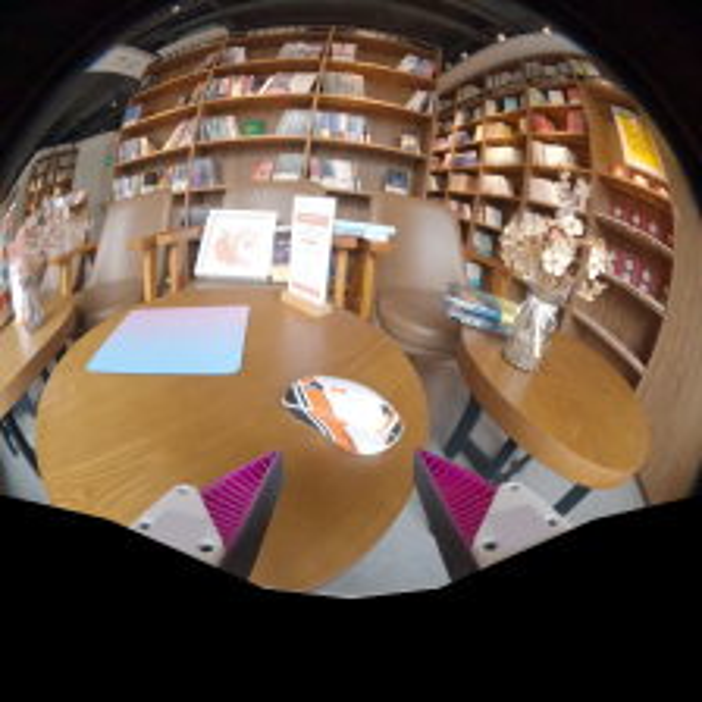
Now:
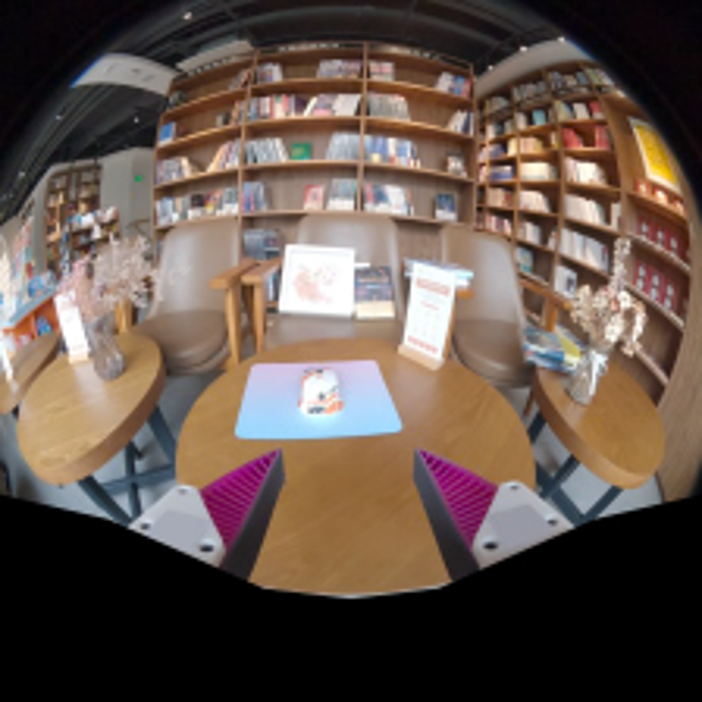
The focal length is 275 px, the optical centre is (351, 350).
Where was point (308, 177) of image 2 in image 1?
[258, 153]
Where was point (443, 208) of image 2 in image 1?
[394, 185]
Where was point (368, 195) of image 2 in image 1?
[314, 170]
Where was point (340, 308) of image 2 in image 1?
[256, 271]
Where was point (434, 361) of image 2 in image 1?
[316, 308]
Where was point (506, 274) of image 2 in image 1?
[448, 243]
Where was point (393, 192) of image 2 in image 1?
[339, 167]
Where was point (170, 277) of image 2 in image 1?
[109, 248]
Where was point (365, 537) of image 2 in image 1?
[141, 485]
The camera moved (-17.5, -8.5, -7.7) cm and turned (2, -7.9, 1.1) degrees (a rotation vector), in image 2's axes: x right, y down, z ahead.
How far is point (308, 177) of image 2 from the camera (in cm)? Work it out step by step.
Same point in image 1: (258, 153)
Lens distortion: too large to triangulate
Depth by eye: about 184.1 cm
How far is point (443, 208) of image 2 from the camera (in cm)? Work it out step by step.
Same point in image 1: (394, 185)
Lens distortion: too large to triangulate
Depth by eye: about 182.4 cm
